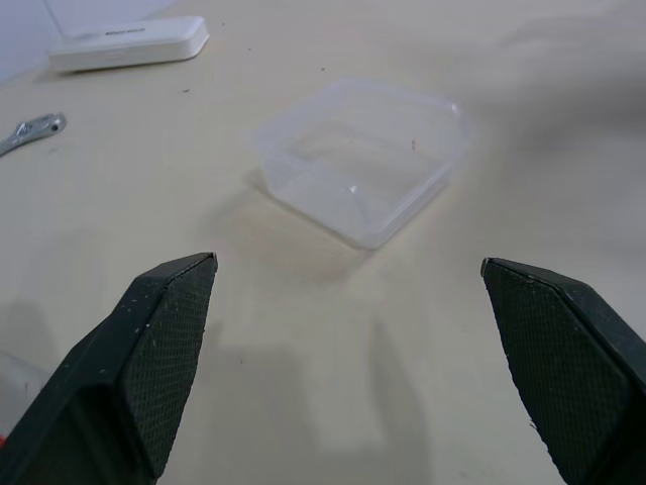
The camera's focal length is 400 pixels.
**Estimate the camera's range to the surface at x=412, y=364. Answer in mm.**
164

**Say the depth of the surface at x=57, y=28. Answer in mm.**
520

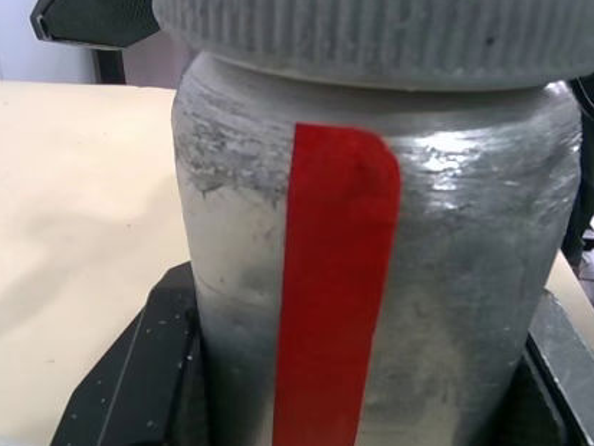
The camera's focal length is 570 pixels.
**Estimate the camera's range to the surface at x=481, y=356. Answer in mm.**
62

**Say the depth of the surface at x=66, y=413. Answer in mm.**
63

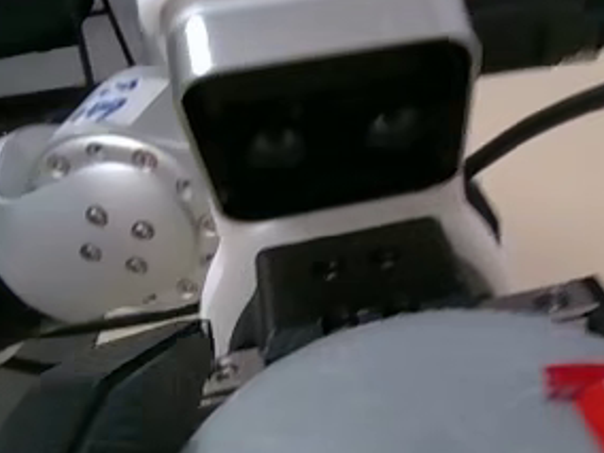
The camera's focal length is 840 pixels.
**Estimate the camera's range to the surface at x=594, y=424. Answer in mm.**
70

**Say the depth of the surface at x=181, y=339. Answer in mm.**
89

